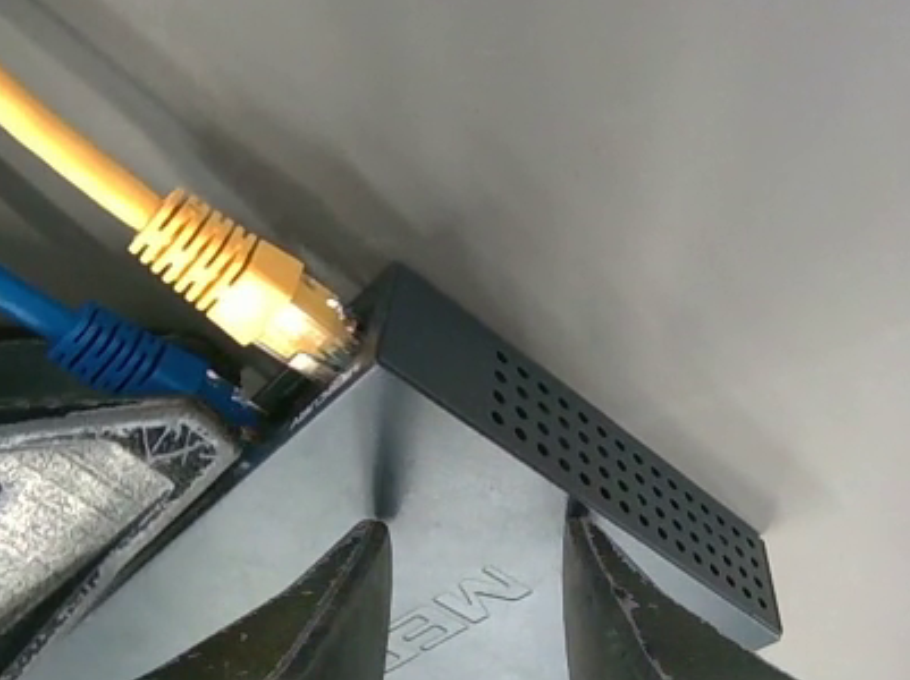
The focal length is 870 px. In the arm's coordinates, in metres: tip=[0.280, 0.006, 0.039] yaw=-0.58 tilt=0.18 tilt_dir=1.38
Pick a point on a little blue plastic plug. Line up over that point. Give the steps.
Little blue plastic plug: at (114, 345)
Spot straight below the gripper: (470, 504)
Error right in the image ≈ -0.061 m
Error up in the image ≈ 0.024 m
Image right, in the arm's axes = (cos(yaw), sin(yaw)) = (cos(-0.58), sin(-0.58)) = (0.836, -0.548)
Image up, in the arm's axes = (-sin(yaw), cos(yaw)) = (0.548, 0.836)
Move = error right × image right + error up × image up = -0.061 × (0.836, -0.548) + 0.024 × (0.548, 0.836) = (-0.038, 0.053) m
Goal = tip + move = (0.280, 0.006) + (-0.038, 0.053) = (0.242, 0.059) m
Distance to move = √((-0.038)² + 0.053²) = 0.065 m
Lined up before the move (within 0.02 m)? 0.065 ≥ 0.02, so no
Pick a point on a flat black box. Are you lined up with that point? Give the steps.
Flat black box: at (611, 463)
Spot straight below the gripper: (470, 504)
Error right in the image ≈ 0.026 m
Error up in the image ≈ -0.001 m
Image right, in the arm's axes = (cos(yaw), sin(yaw)) = (cos(-0.58), sin(-0.58)) = (0.836, -0.548)
Image up, in the arm's axes = (-sin(yaw), cos(yaw)) = (0.548, 0.836)
Move = error right × image right + error up × image up = 0.026 × (0.836, -0.548) + (-0.001) × (0.548, 0.836) = (0.021, -0.015) m
Goal = tip + move = (0.280, 0.006) + (0.021, -0.015) = (0.301, -0.009) m
Distance to move = √(0.021² + (-0.015)²) = 0.026 m
Lined up (within 0.02 m)? 0.026 ≥ 0.02, so no
